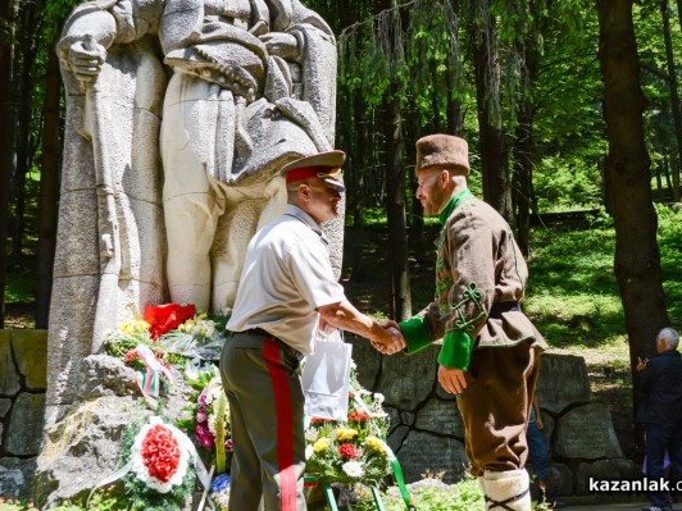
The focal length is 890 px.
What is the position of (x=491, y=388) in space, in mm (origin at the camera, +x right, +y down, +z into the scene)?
(646, 572, 3829)

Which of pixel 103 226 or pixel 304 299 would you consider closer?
pixel 304 299

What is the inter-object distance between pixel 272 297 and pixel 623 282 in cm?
735

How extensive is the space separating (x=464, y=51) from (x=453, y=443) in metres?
8.42

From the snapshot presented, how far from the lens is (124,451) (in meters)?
5.19

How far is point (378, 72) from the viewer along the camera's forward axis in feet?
36.8

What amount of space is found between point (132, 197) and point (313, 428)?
2.36 metres

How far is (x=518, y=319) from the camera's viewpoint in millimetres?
3880

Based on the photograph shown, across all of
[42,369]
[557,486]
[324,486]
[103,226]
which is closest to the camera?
[324,486]

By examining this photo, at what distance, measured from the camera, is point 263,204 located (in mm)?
6771

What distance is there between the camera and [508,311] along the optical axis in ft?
12.8

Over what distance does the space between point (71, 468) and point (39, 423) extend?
9.70ft

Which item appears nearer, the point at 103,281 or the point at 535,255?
the point at 103,281

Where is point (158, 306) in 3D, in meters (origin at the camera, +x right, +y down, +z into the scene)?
(-1.35, 0.38, 6.64)

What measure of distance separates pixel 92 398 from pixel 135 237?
1325 millimetres

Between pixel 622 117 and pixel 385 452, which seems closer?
pixel 385 452

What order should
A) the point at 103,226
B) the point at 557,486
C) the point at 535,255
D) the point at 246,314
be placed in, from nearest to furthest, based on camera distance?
the point at 246,314, the point at 103,226, the point at 557,486, the point at 535,255

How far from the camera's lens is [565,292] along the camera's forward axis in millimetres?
22951

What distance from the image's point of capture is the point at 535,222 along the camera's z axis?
3394 cm

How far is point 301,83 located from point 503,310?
3753mm

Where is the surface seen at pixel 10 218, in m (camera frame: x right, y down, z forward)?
(-8.61, -0.97, 23.39)

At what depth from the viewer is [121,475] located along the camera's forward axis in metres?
5.04

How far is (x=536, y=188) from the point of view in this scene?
103 ft
